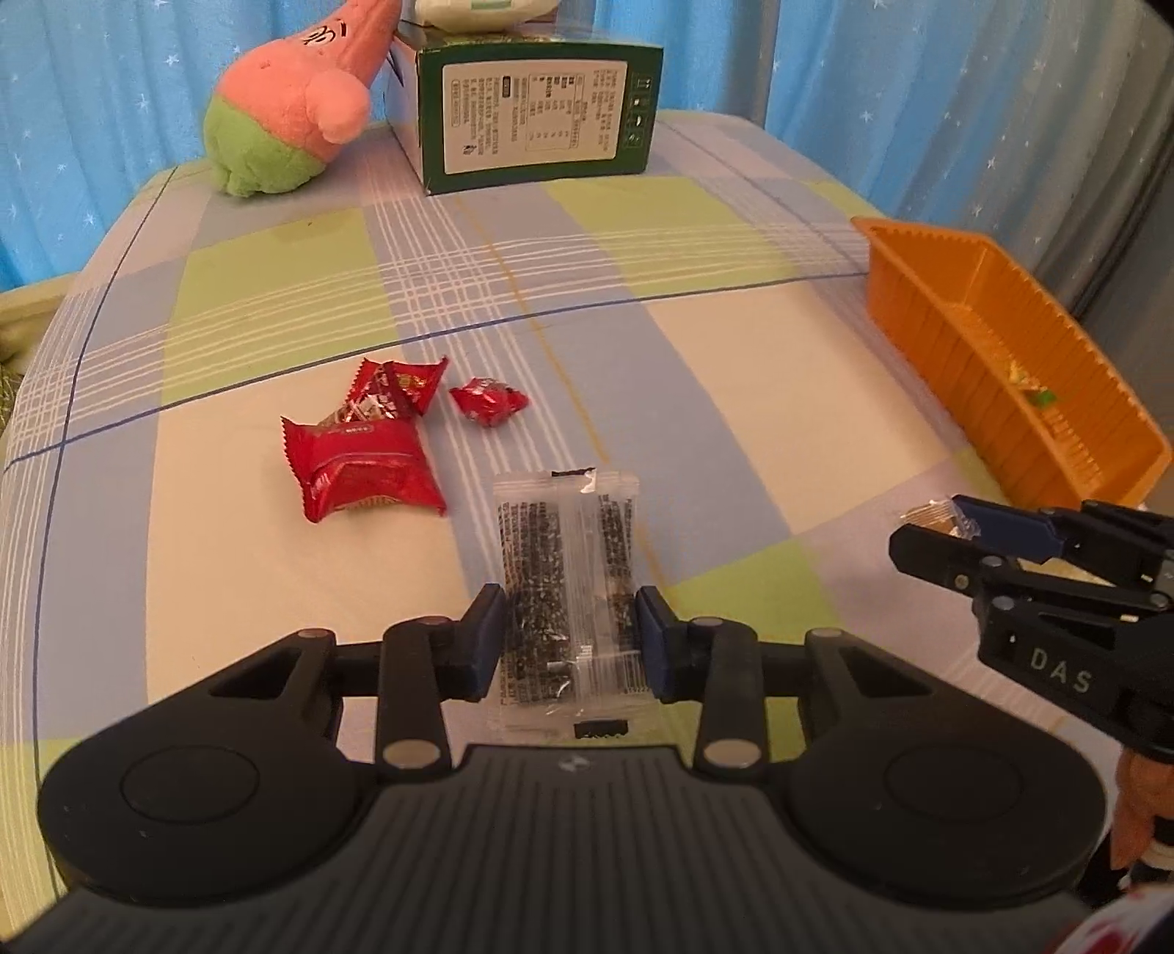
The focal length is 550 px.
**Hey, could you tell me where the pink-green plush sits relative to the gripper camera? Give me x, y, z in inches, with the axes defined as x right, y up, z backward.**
-9.2, 11.2, -13.0

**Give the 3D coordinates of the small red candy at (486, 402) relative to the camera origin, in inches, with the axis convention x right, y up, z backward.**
-1.6, 1.1, -9.8

